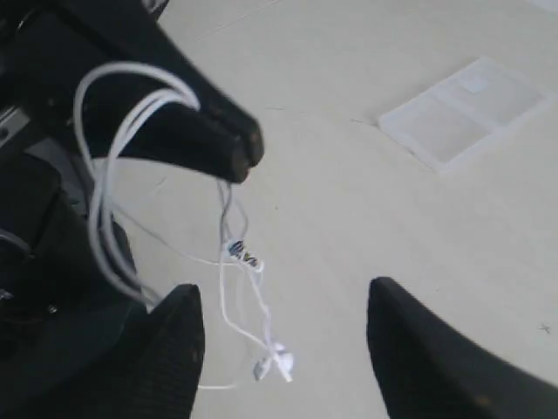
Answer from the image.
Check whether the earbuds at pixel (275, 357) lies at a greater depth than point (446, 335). yes
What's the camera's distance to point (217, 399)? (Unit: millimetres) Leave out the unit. 402
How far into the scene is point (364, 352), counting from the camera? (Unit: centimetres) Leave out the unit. 40.2
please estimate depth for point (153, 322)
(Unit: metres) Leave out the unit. 0.094
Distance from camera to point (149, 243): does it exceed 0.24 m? yes
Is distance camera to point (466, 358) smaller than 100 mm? yes
